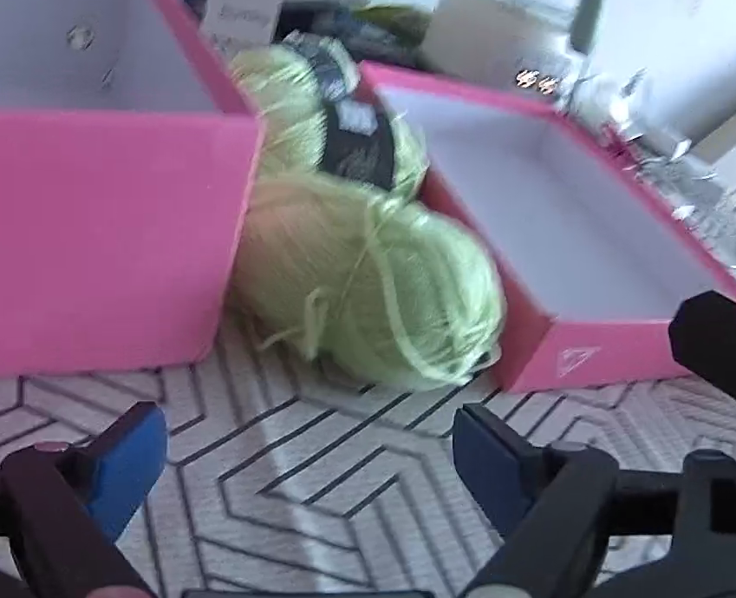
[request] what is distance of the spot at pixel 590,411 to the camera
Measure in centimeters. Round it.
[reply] 32 centimeters
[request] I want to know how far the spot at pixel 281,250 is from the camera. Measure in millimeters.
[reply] 250 millimeters
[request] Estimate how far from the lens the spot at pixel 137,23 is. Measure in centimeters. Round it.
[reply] 35 centimeters
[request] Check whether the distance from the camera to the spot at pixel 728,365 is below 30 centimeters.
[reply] yes
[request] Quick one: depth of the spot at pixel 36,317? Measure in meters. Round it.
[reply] 0.20 meters
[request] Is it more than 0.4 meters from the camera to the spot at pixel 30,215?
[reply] no
